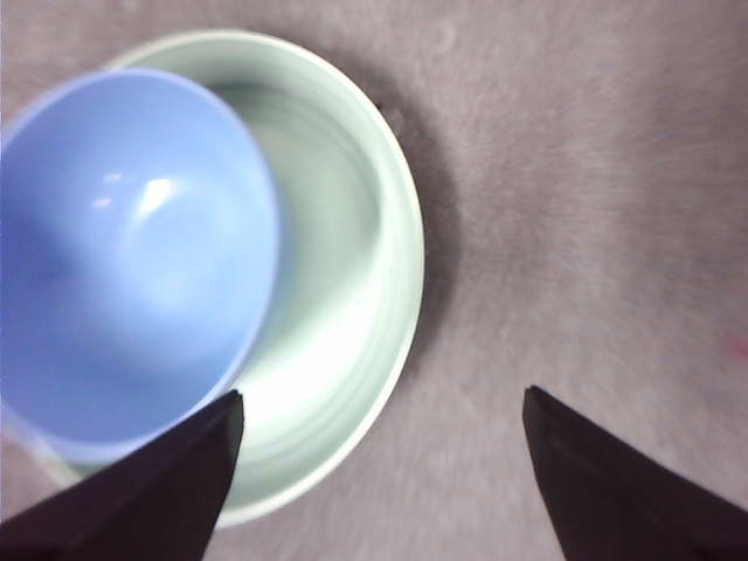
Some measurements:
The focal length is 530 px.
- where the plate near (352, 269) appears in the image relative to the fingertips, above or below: Above
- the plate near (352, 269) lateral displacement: Left 0.5 inches
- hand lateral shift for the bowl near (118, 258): Left 4.9 inches
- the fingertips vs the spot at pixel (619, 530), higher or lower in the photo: Higher
